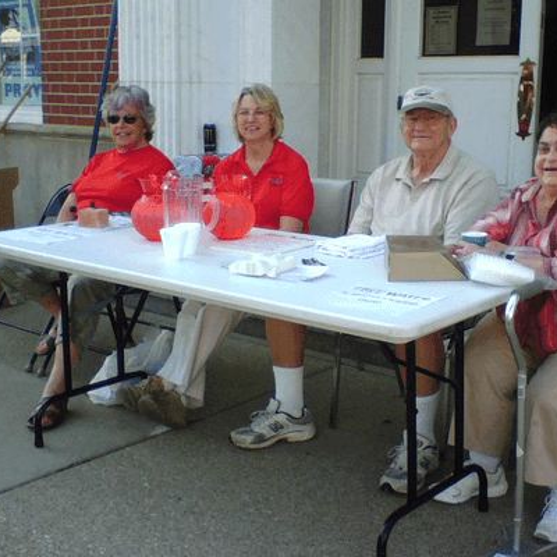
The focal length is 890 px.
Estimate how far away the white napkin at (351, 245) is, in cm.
308.0
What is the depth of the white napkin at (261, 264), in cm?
270.1
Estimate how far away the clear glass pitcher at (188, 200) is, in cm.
311.1
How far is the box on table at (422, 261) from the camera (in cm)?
268.4
